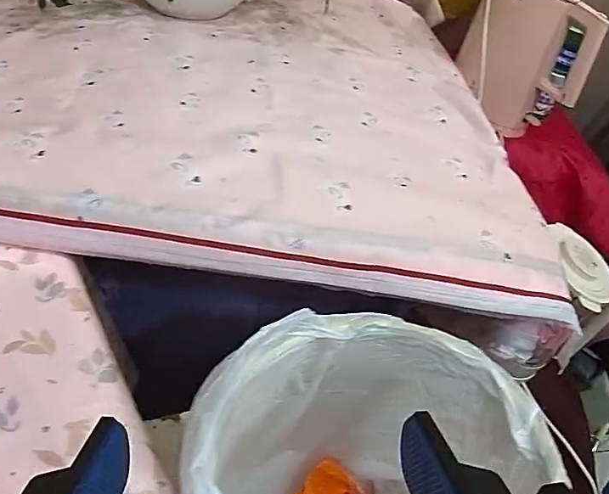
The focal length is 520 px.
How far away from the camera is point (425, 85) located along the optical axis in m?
0.65

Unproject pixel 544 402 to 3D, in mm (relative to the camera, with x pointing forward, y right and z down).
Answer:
(718, 372, 231)

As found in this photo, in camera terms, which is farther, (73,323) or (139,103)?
(139,103)

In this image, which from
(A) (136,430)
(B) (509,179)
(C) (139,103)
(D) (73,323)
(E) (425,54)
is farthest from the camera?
(E) (425,54)

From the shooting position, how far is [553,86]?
2.264ft

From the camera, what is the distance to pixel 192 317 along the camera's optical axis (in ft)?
1.28

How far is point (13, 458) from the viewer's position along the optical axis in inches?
9.36

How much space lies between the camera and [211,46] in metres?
0.58

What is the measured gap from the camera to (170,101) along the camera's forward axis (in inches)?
18.62

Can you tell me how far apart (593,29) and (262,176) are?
541 mm

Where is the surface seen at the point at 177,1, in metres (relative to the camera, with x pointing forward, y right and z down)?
(0.602, -0.156, -0.316)

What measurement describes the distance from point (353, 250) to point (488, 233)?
136 mm

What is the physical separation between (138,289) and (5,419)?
0.14 m

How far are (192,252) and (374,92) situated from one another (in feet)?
1.12

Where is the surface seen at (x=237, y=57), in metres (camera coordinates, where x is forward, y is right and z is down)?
(0.575, -0.074, -0.221)

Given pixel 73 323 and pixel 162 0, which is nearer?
pixel 73 323

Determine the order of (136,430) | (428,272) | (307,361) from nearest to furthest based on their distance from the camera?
(136,430) → (307,361) → (428,272)

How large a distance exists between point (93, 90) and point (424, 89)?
15.94 inches

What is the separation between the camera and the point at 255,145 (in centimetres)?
44.8

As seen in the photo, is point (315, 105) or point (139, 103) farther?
point (315, 105)

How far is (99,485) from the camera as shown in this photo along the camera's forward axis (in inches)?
3.68

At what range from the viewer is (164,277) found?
14.58 inches

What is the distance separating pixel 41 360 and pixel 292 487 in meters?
0.27
